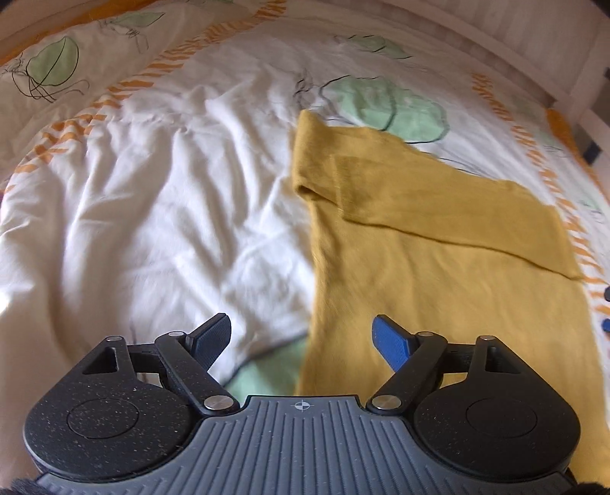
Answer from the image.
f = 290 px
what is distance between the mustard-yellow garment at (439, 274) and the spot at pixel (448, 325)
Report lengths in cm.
It comes to 4.7 cm.
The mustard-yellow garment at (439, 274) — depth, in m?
I'd say 0.218 m.
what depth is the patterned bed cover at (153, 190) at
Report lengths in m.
It's roughly 0.211 m from the lens.
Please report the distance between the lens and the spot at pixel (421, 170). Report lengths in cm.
I'd say 29.6 cm.
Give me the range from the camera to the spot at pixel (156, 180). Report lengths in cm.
21.8 cm, roughly.
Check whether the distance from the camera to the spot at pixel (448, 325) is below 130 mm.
no
